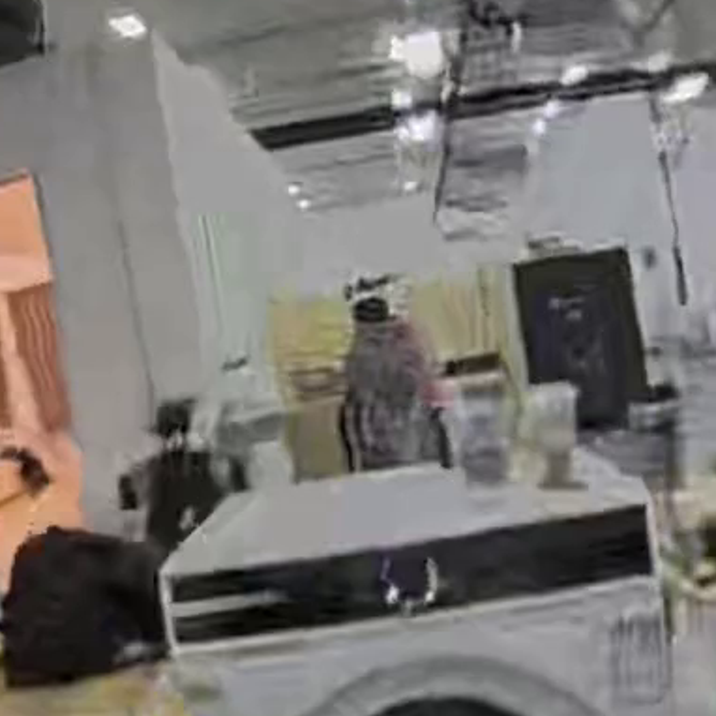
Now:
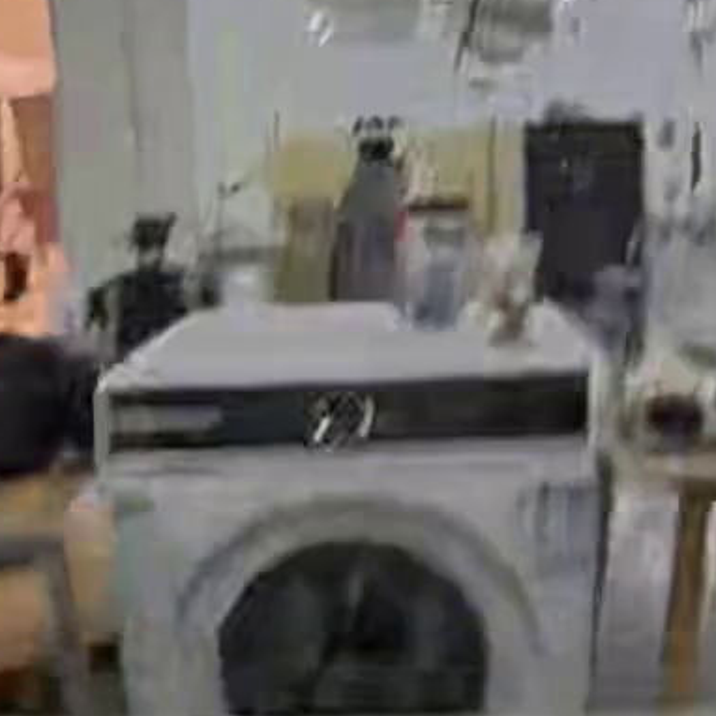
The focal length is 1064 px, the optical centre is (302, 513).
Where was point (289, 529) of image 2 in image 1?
[366, 697]
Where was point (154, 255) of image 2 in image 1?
[177, 438]
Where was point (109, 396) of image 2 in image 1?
[173, 583]
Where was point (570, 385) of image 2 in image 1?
[626, 522]
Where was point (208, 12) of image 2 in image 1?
[194, 192]
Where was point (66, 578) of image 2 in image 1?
out of view
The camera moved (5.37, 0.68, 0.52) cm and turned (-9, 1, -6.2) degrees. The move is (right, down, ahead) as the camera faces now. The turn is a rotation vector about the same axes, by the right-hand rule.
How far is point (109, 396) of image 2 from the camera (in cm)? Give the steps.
Same point in image 1: (173, 583)
Lens distortion: small
Without the rotation = (173, 583) rotated by (9, -1, 6.2) degrees = (156, 400)
Shift in x = 156 − 109 = 47 px
Pixels from centre = 156 − 302 = -146 px
Depth = (focal length × move right − pixels from centre × move ahead) ÷ shift = (1064 × 5.37 − (-146) × 0.52) ÷ 47 = (5713.68 − (-75.92)) ÷ 47 = 5789.6 ÷ 47 = 123.2 cm
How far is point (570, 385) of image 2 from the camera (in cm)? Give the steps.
Same point in image 1: (626, 522)
Lens distortion: too large to triangulate
Depth ≈ 119.3 cm
